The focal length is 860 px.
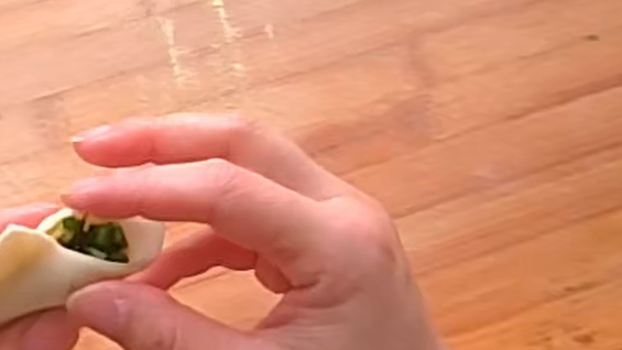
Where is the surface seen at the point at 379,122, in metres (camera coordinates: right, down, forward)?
(0.025, -0.020, 0.330)

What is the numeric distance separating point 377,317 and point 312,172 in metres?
0.04

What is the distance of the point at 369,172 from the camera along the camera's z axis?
12.60 inches

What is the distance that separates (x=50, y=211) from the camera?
22.8 centimetres

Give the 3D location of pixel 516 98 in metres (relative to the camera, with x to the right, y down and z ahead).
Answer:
(0.077, -0.029, 0.339)

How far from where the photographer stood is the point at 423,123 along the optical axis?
1.087ft

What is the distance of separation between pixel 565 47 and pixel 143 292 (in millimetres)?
206

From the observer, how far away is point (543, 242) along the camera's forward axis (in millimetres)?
319

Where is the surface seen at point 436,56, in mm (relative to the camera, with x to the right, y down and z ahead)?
(48, -46, 345)

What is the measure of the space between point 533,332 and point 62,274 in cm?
16.5

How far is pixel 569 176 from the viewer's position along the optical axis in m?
0.33

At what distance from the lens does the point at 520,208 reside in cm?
32.2

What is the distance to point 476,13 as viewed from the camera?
0.35 metres

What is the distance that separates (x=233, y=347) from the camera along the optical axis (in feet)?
0.74

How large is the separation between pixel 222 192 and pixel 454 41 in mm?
163

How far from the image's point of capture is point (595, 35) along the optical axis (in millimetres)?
354

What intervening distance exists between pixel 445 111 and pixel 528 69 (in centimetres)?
3.8

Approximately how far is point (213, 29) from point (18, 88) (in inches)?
3.15
